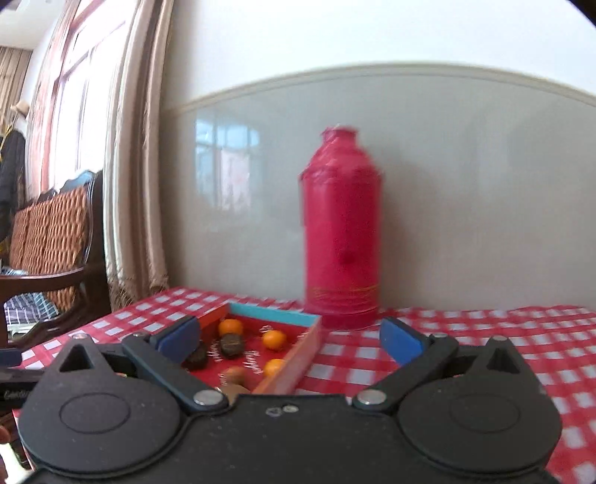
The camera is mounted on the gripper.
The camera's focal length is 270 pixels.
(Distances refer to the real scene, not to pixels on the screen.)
- distance the point at (x=73, y=318) to the point at (x=377, y=217): 91.8 centimetres.
- the point at (x=379, y=148) distance from lens: 54.0 centimetres.
- estimated 3D distance, the point at (x=379, y=148) to the point at (x=178, y=32): 82.7 centimetres.
- point-to-point distance the point at (x=158, y=298)–the point at (x=277, y=298): 30.1 centimetres.
- the point at (x=377, y=217) camera range: 46.5 centimetres.
- the point at (x=413, y=227) or the point at (x=277, y=298) in front: The point at (x=413, y=227).
- camera-to-point at (x=178, y=32) distance: 69.3 centimetres.
